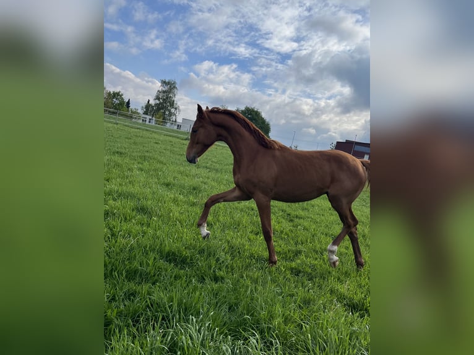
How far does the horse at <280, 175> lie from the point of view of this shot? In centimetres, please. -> Looks like 326.4 cm.
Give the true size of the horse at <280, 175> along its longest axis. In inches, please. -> It's about 78.7 in long.
